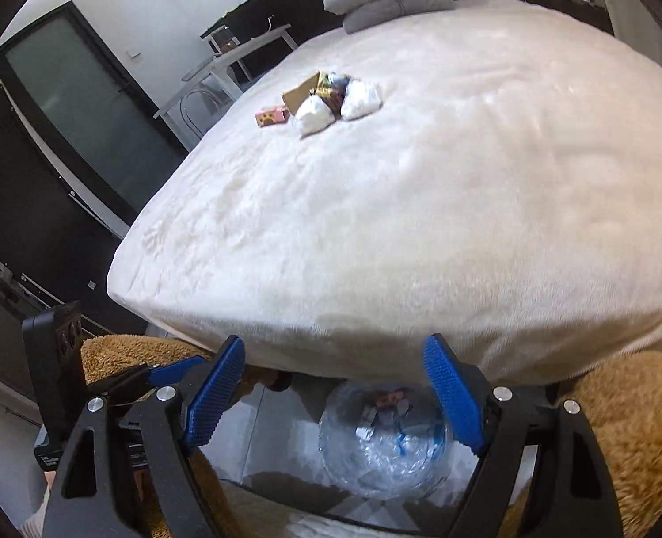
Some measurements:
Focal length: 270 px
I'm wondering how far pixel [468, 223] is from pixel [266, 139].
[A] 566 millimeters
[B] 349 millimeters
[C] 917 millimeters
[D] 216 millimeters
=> B
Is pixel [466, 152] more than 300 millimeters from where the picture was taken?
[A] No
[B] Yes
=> A
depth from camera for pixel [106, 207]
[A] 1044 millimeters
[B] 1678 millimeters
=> A
